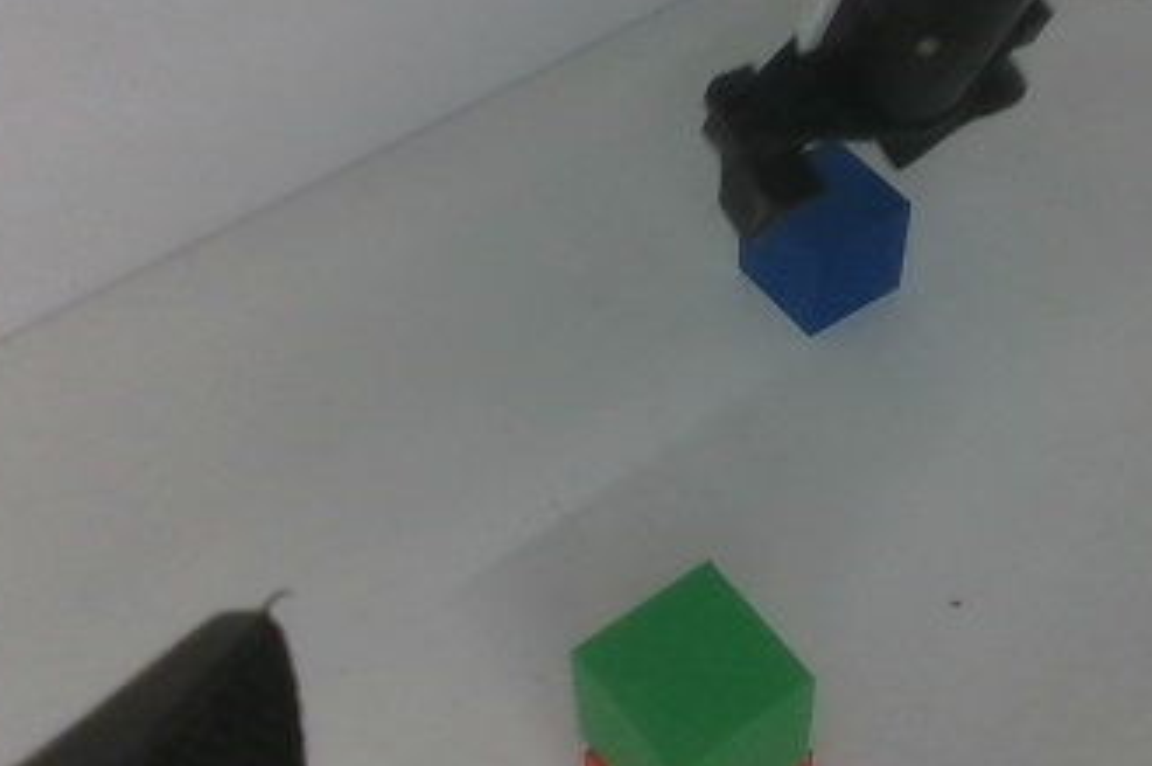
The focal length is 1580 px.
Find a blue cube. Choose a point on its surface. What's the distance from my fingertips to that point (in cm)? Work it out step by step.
Where the fingertips would meet: pixel (798, 696), depth ≈ 11.9 cm
Blue cube: pixel (821, 260), depth ≈ 62.2 cm
Ahead = object depth − fingertip depth = 62.2 − 11.9 = 50.3 cm
Right of the fingertips ≈ 2.5 cm
Down from the fingertips ≈ -5.0 cm
Straight-line distance = √(ahead² + right² + down²) = √(50.3² + 2.5² + (-5.0)²) = 50.6 cm
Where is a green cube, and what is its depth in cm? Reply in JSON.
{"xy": [698, 690], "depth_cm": 43.1}
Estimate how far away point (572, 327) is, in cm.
66.0
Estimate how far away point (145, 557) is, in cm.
59.1
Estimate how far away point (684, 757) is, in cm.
42.0
